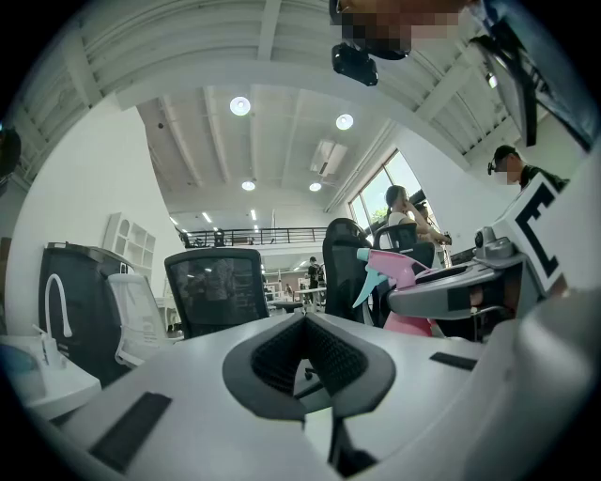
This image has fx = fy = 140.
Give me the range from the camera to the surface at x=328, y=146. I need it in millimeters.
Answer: Roughly 3874 mm.
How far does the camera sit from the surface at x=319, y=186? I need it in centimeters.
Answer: Close to 522.3 cm.
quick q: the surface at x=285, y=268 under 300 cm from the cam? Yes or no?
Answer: No.
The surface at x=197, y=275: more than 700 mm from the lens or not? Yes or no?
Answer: No.
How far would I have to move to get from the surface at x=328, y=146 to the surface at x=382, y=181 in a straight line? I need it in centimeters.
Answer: Close to 213.8 cm.
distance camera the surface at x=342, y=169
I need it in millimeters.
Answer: 5045 mm from the camera.
